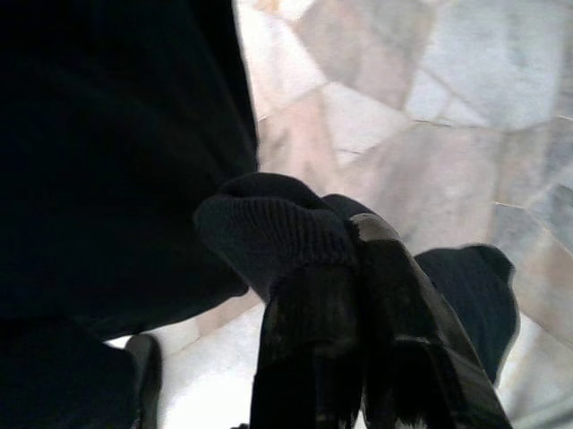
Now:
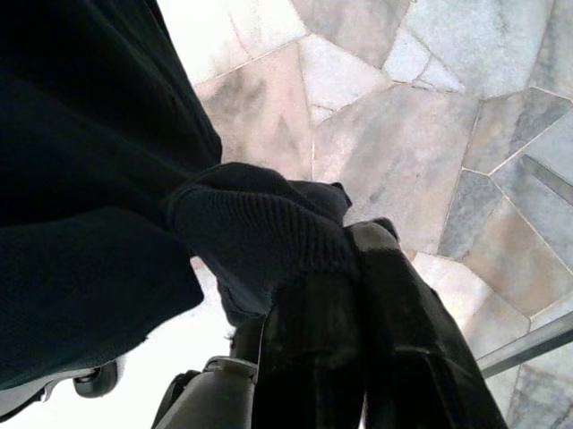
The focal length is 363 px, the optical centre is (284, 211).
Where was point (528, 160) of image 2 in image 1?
[564, 190]
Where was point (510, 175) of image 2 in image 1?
[547, 207]
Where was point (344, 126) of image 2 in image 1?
[370, 168]
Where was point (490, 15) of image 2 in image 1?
[506, 51]
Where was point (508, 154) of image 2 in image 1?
[541, 185]
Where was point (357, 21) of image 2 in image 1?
[375, 66]
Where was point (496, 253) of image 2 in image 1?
[541, 289]
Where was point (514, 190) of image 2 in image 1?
[552, 222]
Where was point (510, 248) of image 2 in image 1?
[557, 283]
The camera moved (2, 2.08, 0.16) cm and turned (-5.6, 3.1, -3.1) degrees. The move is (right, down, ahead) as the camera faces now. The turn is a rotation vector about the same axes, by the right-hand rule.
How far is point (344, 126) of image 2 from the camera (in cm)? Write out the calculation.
In image 1: (370, 168)
Lens distortion: small
With the camera's turn undone = (370, 168) rotated by (5.6, -3.1, 3.1) degrees = (354, 136)
Parallax in x = 354 - 344 = 10 px
Pixels from centre = 354 - 284 = 70 px
Depth = (focal length * move right - pixels from centre * move ahead) / parallax = (363 * 2 - 70 * 0.16) / 10 = (726 - 11.2) / 10 = 714.8 / 10 = 71.5 cm
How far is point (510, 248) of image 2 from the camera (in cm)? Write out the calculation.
In image 1: (557, 283)
Lens distortion: small
With the camera's turn undone = (557, 283) rotated by (5.6, -3.1, 3.1) degrees = (520, 258)
Parallax in x = 520 - 510 = 10 px
Pixels from centre = 520 - 284 = 236 px
Depth = (focal length * move right - pixels from centre * move ahead) / parallax = (363 * 2 - 236 * 0.16) / 10 = (726 - 37.76) / 10 = 688.24 / 10 = 68.8 cm
